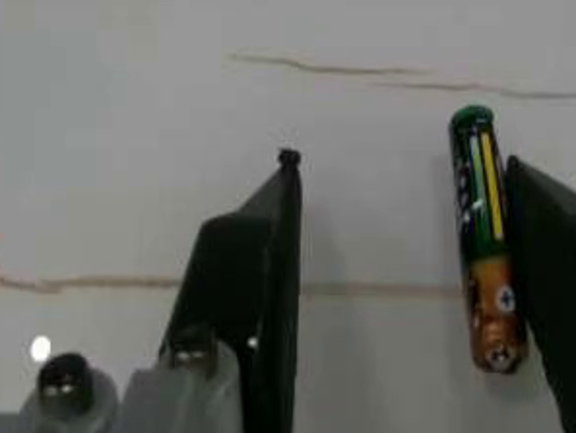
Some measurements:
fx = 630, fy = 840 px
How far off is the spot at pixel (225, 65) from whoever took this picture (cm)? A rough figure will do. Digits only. 16
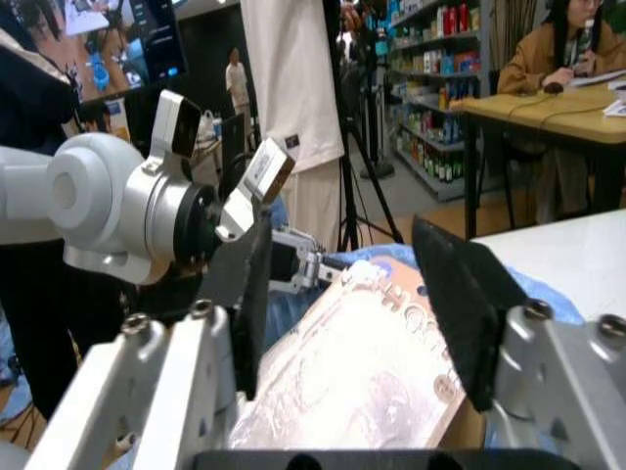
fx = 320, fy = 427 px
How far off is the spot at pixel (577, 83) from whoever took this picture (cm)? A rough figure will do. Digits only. 157
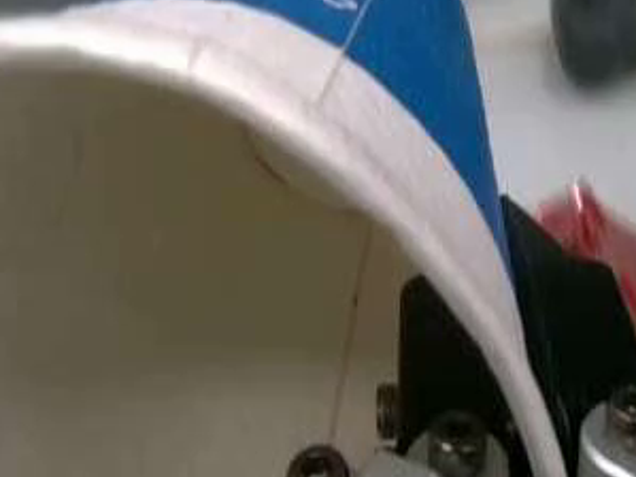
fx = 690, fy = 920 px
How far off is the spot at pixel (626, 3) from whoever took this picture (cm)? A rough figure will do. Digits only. 39
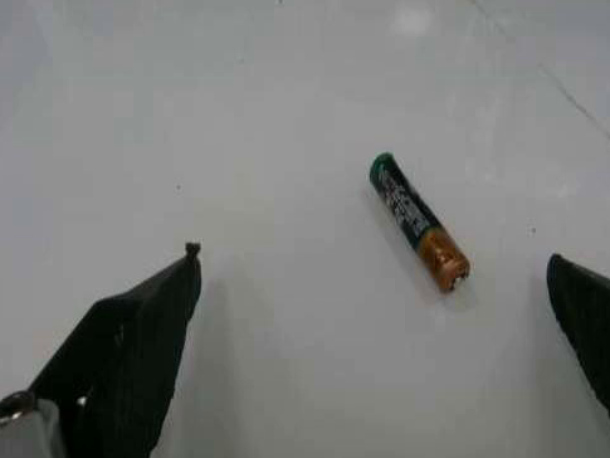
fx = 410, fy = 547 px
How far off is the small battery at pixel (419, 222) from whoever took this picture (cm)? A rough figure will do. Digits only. 12
